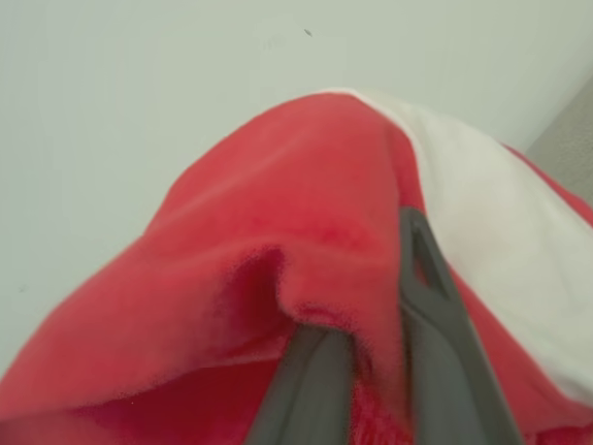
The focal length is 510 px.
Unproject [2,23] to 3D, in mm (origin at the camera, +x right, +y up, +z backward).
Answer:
(-216, 148, -397)

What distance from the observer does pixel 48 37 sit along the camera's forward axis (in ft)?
1.339

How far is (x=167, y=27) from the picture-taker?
427 mm

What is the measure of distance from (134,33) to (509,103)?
384mm

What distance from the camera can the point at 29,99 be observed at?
0.419 metres

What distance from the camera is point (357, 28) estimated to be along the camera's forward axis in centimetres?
47.0

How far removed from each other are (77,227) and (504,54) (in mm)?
457

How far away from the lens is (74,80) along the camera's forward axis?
1.386ft

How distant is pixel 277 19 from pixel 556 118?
29.2cm

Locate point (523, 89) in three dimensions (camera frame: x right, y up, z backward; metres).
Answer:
(0.253, 0.149, -0.538)

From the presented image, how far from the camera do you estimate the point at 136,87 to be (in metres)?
0.436

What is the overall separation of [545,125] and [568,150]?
9.3 cm

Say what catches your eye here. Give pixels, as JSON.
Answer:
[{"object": "red garment", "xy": [276, 252]}]

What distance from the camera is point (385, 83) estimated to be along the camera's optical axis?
0.498 meters

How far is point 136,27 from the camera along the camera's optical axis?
1.382 ft
